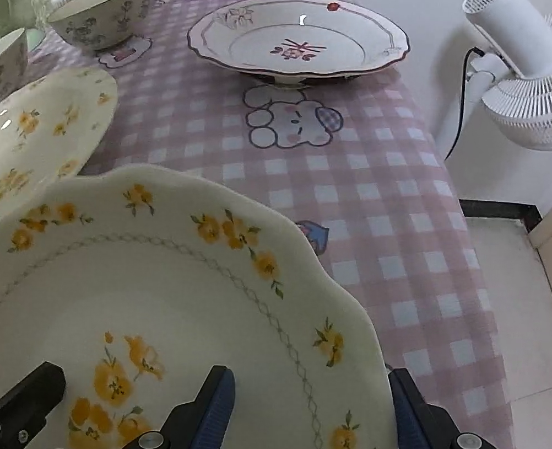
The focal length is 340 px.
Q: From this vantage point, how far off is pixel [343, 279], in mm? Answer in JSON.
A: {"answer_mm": 153}
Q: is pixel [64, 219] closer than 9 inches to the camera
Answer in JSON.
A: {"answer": true}
